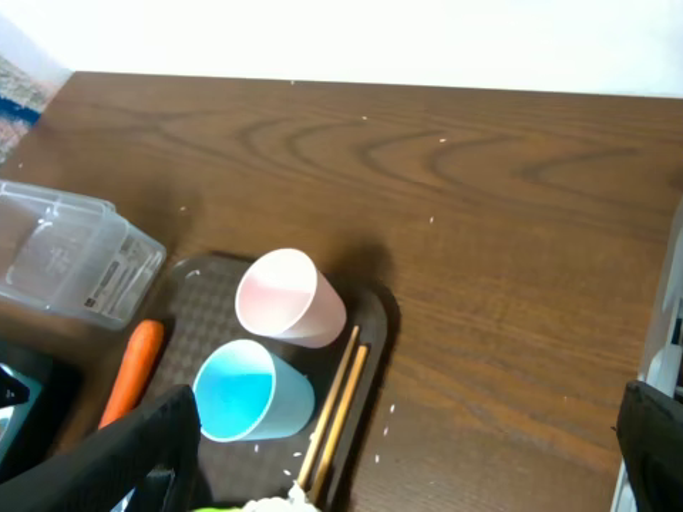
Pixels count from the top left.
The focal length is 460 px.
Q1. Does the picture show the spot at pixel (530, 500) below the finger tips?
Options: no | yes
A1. yes

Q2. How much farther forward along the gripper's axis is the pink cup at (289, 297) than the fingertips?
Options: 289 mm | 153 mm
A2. 289 mm

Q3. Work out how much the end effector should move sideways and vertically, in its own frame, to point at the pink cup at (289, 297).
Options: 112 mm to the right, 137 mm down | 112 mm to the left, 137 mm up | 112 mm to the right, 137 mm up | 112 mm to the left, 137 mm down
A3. 112 mm to the left, 137 mm down

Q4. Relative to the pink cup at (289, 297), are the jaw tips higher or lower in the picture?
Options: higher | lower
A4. lower

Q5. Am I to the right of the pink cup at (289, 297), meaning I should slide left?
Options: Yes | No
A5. Yes

